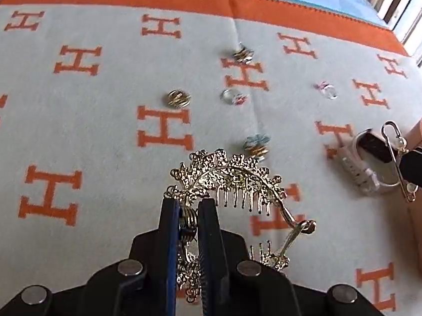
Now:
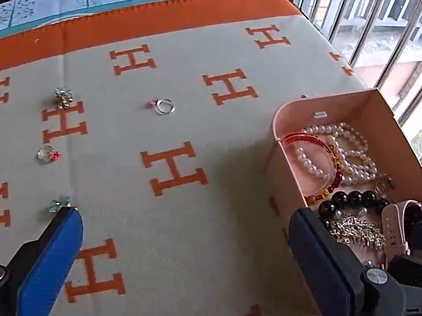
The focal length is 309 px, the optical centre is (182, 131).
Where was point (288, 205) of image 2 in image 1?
[419, 190]
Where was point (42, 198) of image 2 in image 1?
[233, 133]
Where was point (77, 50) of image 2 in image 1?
[246, 20]
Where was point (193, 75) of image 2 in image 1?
[346, 76]
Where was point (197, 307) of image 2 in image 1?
[356, 255]
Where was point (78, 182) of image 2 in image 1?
[265, 128]
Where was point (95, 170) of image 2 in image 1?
[279, 123]
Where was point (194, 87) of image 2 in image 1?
[348, 85]
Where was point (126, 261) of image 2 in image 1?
[308, 205]
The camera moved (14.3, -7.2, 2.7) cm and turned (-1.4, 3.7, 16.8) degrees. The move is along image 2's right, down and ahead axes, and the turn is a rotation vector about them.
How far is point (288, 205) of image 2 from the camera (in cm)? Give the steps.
Match in image 1: (419, 190)
Lens distortion: too large to triangulate
Depth by eye ≈ 21.9 cm
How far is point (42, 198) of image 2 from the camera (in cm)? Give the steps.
Match in image 1: (233, 133)
Lens distortion: too large to triangulate
Depth by eye ≈ 24.3 cm
